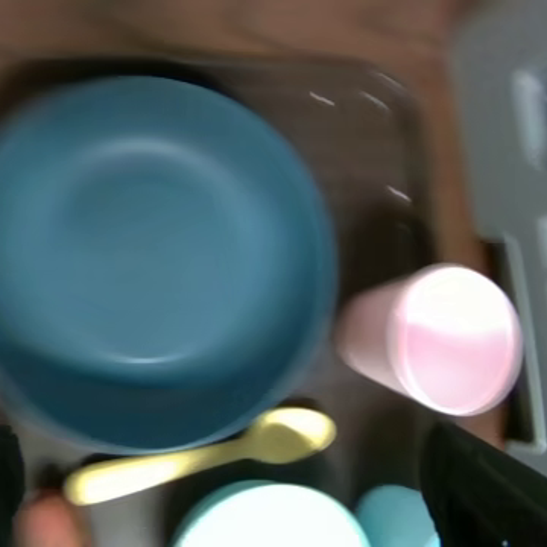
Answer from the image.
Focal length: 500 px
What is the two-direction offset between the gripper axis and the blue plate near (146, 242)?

The sideways and vertical offset from the gripper's axis to the blue plate near (146, 242) is 4.3 cm left and 4.6 cm down.

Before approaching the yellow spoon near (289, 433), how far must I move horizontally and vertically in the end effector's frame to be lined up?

The gripper should go 4.6 cm right and 15.5 cm down.

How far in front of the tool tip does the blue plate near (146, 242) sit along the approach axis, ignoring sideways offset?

21.6 cm forward.

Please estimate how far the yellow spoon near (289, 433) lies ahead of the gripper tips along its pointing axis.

Roughly 16.4 cm ahead of the tips.

